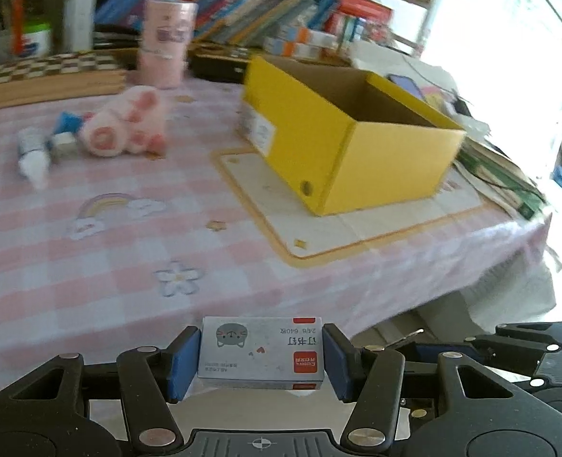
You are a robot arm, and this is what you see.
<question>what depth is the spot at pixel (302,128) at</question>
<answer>38.7 cm</answer>
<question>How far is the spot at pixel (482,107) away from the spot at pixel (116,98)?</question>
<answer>200.0 cm</answer>
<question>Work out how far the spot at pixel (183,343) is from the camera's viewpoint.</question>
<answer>11.8 cm</answer>
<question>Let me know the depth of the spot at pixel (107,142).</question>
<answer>36.4 cm</answer>
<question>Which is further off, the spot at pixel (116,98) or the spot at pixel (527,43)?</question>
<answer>the spot at pixel (527,43)</answer>
